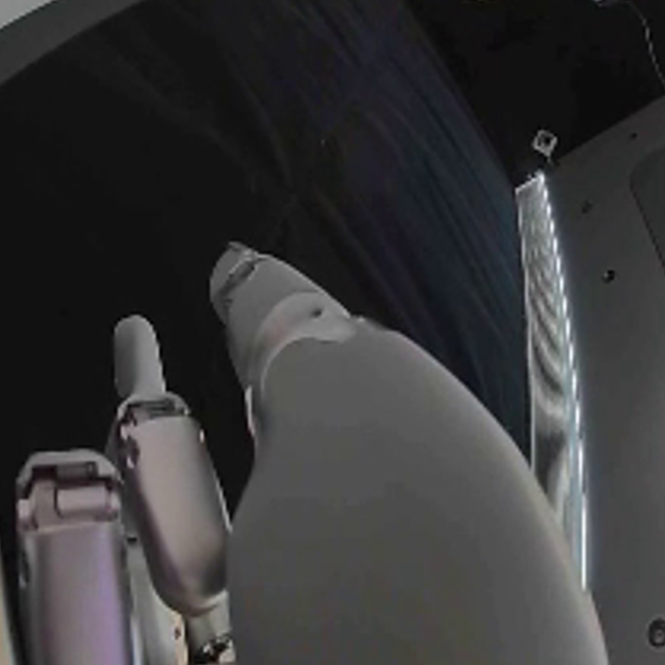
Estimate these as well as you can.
the spot at pixel (539, 170) range from camera (m): 3.31
range to the spot at pixel (548, 154) (m): 3.21
measured depth of the spot at pixel (561, 154) (m): 3.18
sensor-to-spot at pixel (574, 252) distance (m): 2.61
depth to the spot at pixel (33, 1) (m): 0.20
distance from the spot at pixel (33, 1) to the spot at pixel (561, 154) (m): 3.75
the spot at pixel (548, 154) to the spot at pixel (574, 252) straight line (m): 0.96
